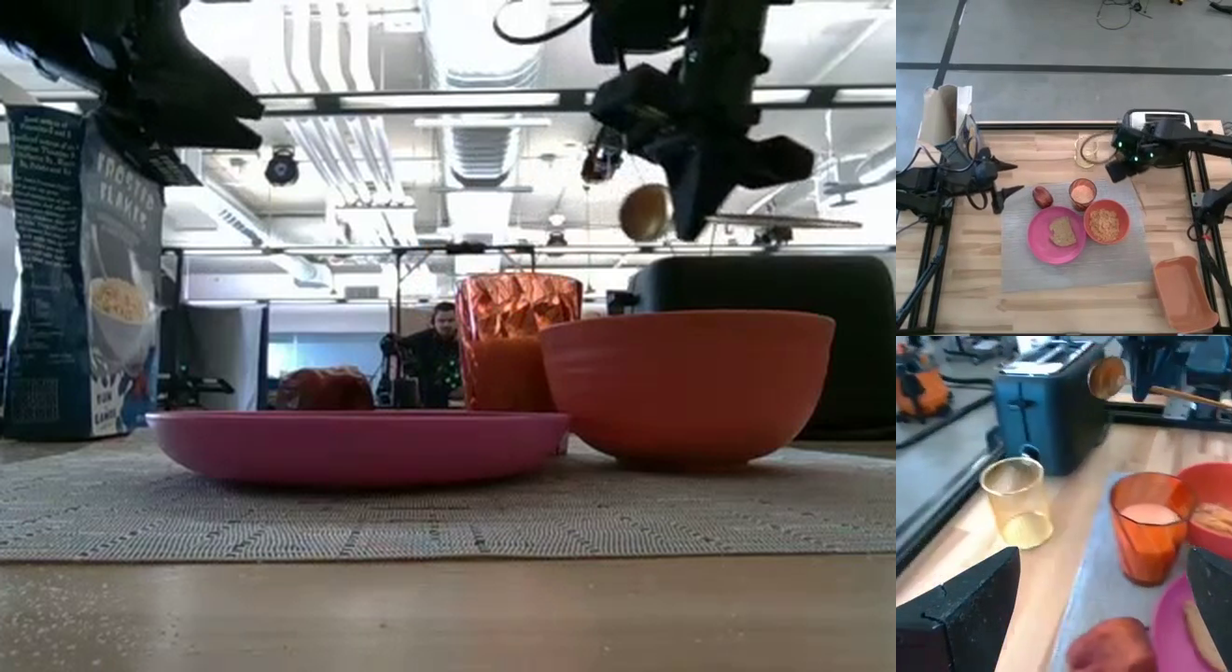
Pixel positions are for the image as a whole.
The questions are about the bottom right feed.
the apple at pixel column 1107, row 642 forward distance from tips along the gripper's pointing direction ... 10.5 cm
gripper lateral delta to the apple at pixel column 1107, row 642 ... 1.5 cm right
